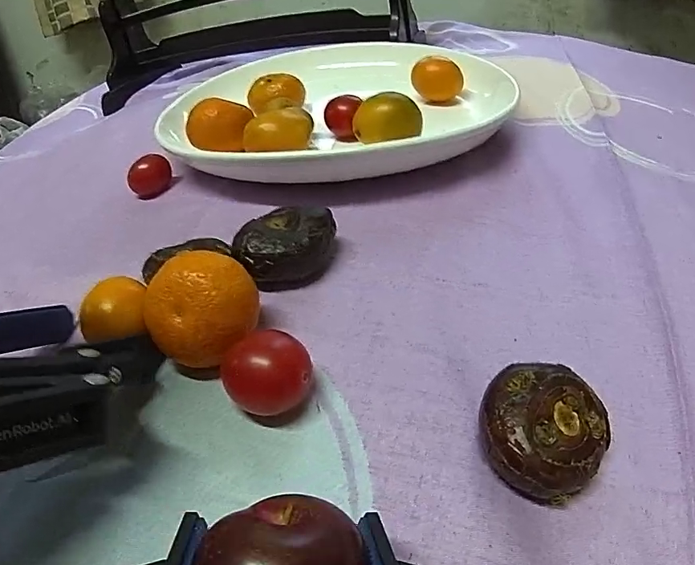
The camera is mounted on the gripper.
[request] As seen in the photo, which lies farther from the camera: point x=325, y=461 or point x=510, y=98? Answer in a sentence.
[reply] Depth comparison of point x=325, y=461 and point x=510, y=98: the farther is point x=510, y=98.
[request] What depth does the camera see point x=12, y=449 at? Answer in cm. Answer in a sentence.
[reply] Point x=12, y=449 sits 9.7 cm from the camera.
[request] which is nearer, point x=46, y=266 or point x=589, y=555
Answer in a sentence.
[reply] Weighing point x=46, y=266 against point x=589, y=555 for camera distance, the nearer is point x=589, y=555.
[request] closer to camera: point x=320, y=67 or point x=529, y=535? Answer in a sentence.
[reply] Of point x=320, y=67 and point x=529, y=535, the lower depth value goes to point x=529, y=535.
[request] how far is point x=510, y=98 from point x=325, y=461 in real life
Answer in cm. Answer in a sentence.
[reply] The straight-line distance between point x=325, y=461 and point x=510, y=98 is 26.3 cm.
